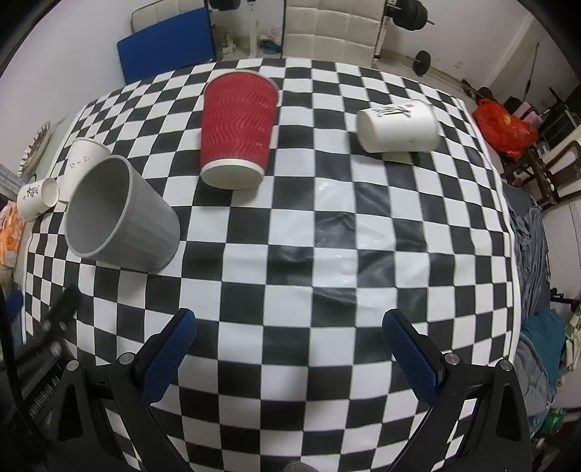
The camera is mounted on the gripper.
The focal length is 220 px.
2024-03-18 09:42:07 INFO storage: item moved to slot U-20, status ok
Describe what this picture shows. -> Several cups, including a red one, a grey one and some white ones, are on a table with a black and white checkered covering, with dark gripper fingers reaching in from the bottom.
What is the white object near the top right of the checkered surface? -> It is a white cup lying on its side.
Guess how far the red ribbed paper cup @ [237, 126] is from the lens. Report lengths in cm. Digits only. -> 17.0
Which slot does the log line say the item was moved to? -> The item was moved to slot U-20.
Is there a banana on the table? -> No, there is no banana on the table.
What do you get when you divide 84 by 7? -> The result is 12.
